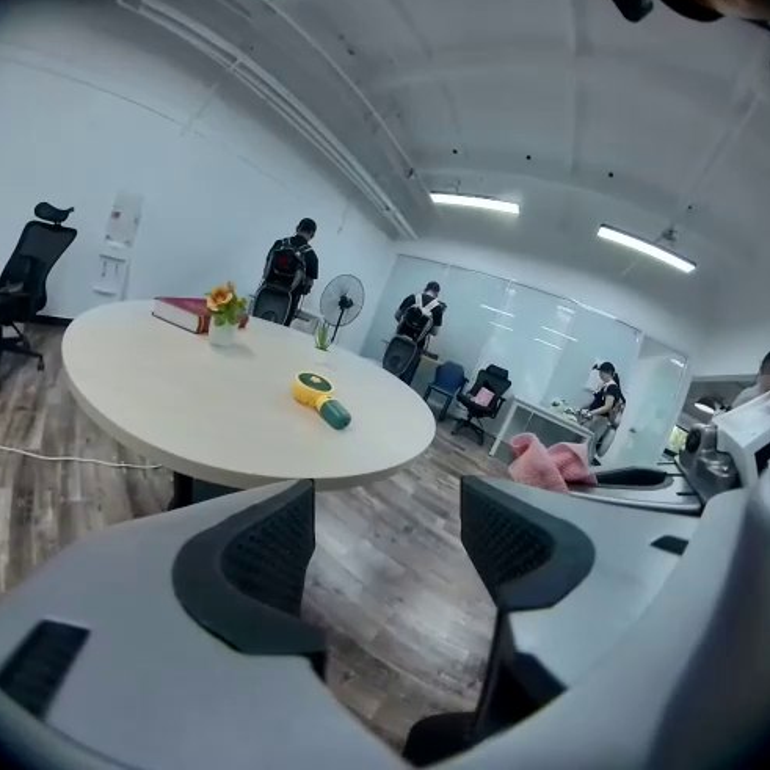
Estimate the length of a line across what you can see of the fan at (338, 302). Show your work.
True size ≈ 63.5 cm
Edge pixels: (325, 290), (354, 318)
Size in pixels = √((354 − 325)² + (318 − 290)²) = 40 px
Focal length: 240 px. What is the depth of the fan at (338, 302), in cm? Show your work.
Distance from the camera = focal length × true size / size in pixels = 240 × 63.5 / 40 = 381.0 cm
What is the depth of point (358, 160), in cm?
282.2
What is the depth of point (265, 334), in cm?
81.7
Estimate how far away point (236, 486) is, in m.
0.233
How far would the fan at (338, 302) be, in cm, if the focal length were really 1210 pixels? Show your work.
Distance from the camera = focal length × true size / size in pixels = 1210 × 63.5 / 40 = 1920.9 cm
